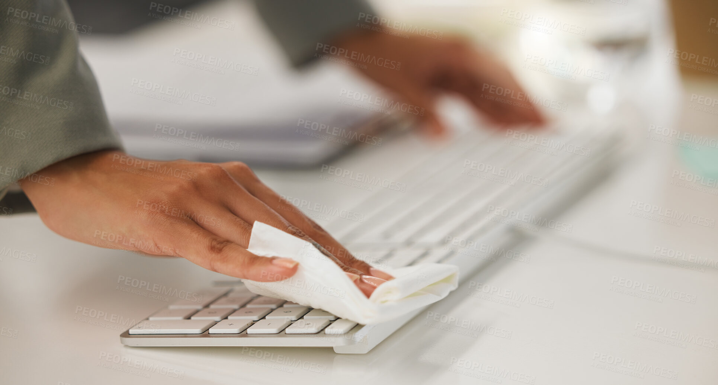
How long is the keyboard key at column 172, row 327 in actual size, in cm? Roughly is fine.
That's around 4 cm.
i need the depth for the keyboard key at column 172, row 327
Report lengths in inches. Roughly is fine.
I'd say 13 in.
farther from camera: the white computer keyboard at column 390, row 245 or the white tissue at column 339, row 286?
The more distant is the white computer keyboard.
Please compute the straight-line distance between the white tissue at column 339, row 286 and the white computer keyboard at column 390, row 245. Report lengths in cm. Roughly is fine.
I'd say 9 cm.
